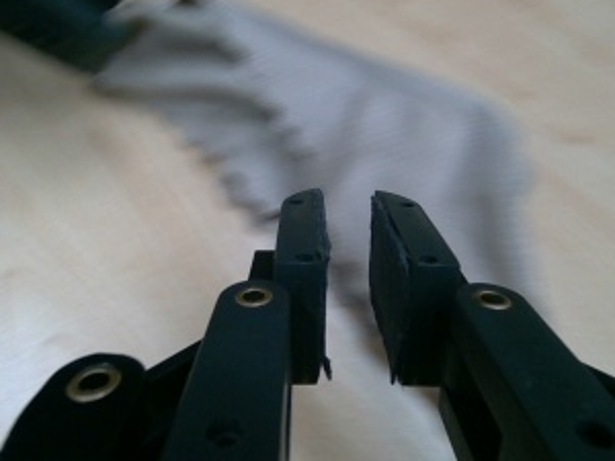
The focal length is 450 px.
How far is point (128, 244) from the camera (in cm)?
16.1
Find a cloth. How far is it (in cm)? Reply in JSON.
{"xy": [310, 117], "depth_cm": 19.3}
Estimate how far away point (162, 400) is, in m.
0.061
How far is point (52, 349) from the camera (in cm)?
14.2
